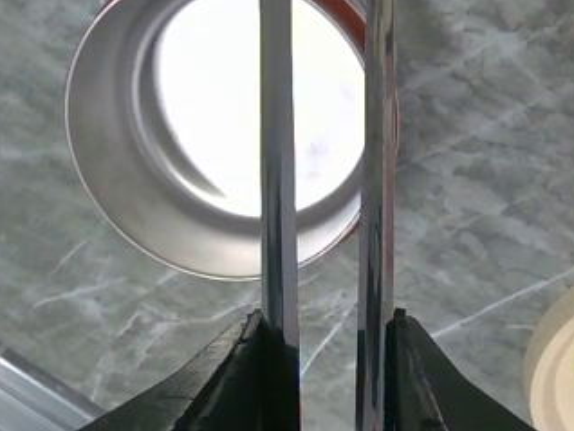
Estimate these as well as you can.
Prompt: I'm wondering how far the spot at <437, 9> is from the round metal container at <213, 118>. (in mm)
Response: 99 millimetres

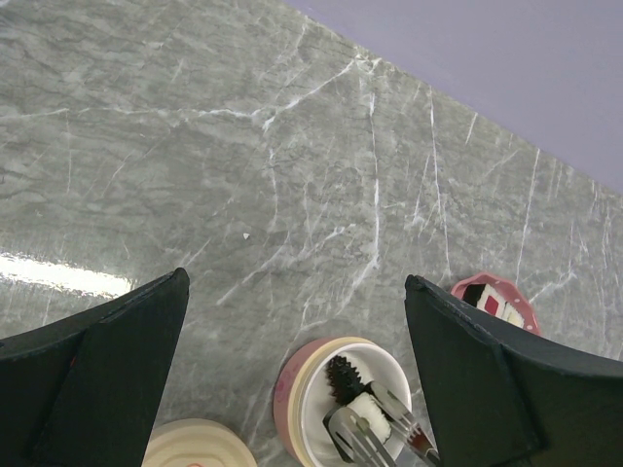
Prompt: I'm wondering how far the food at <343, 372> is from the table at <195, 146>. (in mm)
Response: 244 millimetres

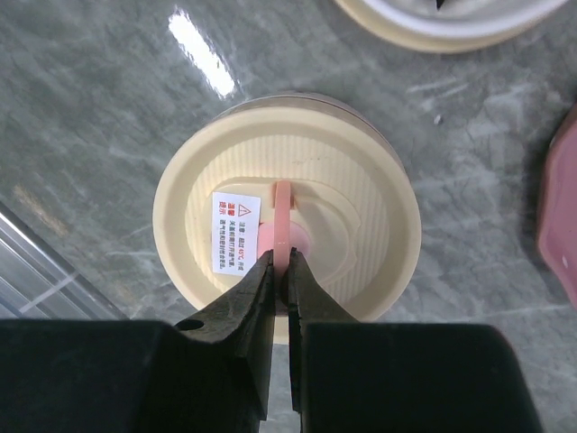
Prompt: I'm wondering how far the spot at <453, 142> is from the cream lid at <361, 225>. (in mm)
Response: 86 millimetres

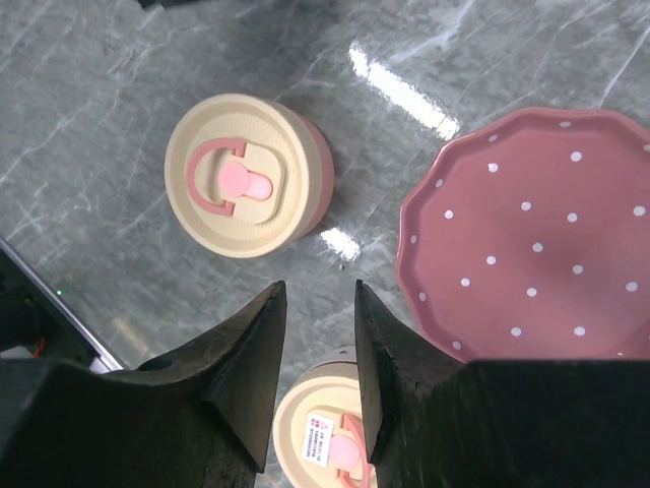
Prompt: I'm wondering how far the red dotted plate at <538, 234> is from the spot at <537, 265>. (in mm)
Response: 22 millimetres

